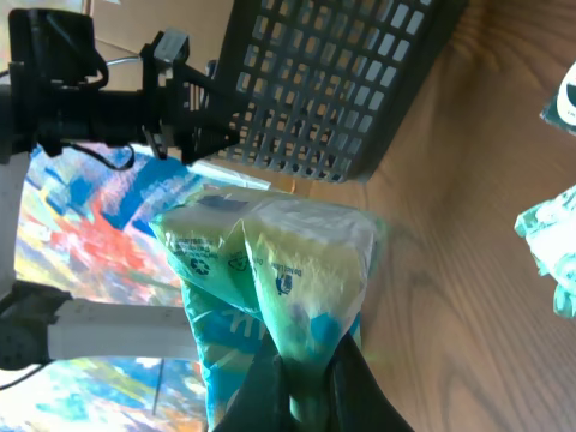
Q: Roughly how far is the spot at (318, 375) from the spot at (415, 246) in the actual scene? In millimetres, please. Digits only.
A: 377
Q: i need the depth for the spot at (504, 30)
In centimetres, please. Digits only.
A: 38.2
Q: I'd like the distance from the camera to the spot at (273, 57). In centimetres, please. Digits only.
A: 49.6
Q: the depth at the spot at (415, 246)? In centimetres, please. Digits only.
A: 42.8
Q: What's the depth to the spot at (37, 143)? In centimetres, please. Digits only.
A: 42.2
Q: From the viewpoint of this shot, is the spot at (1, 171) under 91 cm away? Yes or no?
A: Yes.
